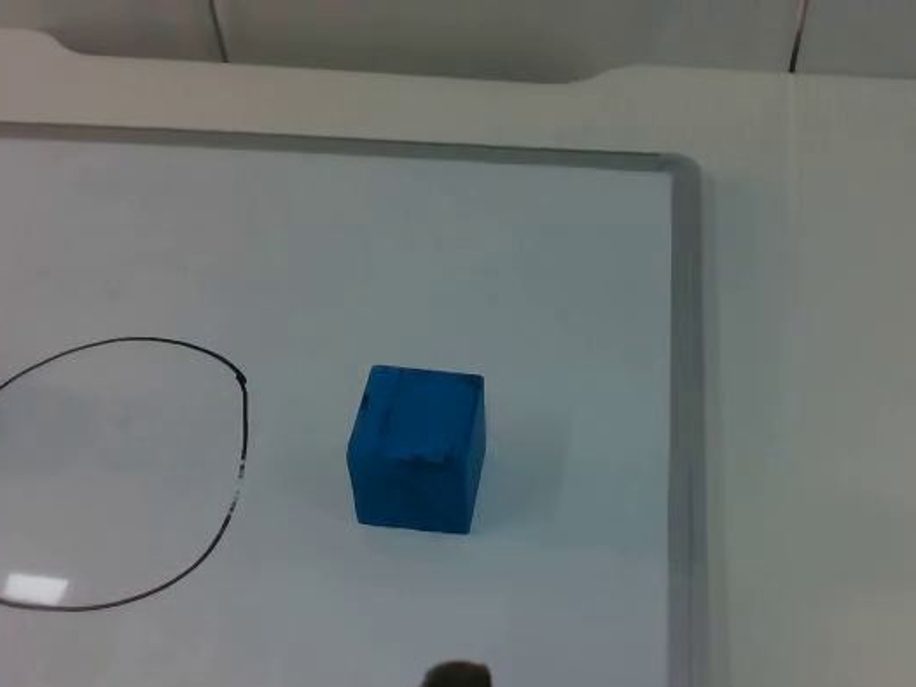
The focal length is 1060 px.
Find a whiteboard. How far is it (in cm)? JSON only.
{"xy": [282, 270], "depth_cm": 57.2}
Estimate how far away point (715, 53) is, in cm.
72.6
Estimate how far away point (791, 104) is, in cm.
68.8
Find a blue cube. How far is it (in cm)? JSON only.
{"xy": [418, 441], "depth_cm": 42.8}
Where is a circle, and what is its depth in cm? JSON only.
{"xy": [114, 441], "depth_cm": 49.4}
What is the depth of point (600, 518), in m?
0.465
